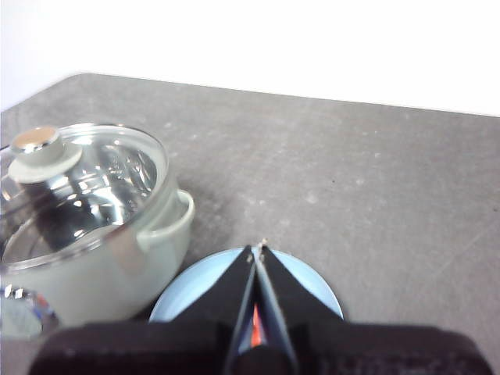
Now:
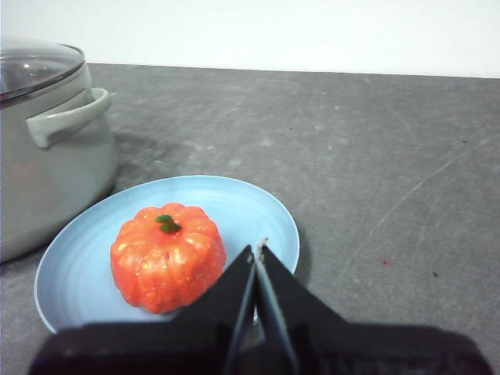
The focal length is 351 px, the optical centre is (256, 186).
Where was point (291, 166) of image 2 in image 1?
[335, 230]
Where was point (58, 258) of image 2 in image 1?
hidden
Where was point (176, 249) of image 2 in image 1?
hidden
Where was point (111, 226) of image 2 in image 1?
[190, 296]
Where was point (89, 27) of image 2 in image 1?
[140, 47]
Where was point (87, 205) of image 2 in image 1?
[174, 275]
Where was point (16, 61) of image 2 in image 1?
[104, 142]
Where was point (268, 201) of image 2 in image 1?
[318, 282]
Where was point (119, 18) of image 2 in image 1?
[169, 41]
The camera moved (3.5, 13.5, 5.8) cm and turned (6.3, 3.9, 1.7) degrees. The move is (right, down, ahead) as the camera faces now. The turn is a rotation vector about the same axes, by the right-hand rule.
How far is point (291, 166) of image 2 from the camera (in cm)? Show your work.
Match in image 1: (335, 230)
Lens distortion: small
With the camera's turn undone = (335, 230) rotated by (-6.3, -3.9, -1.7) degrees = (313, 267)
Parallax in y = 267 - 166 = 101 px
Pixels from centre = 267 - 186 = 81 px
Depth = (focal length * move down - pixels from centre * move ahead) / parallax = (351 * 13.5 - 81 * 5.8) / 101 = (4738.5 - 469.8) / 101 = 4268.7 / 101 = 42.3 cm
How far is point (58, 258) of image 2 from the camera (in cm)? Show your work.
Match in image 1: hidden, so can't triangulate
Estimated depth ≈ 28.1 cm
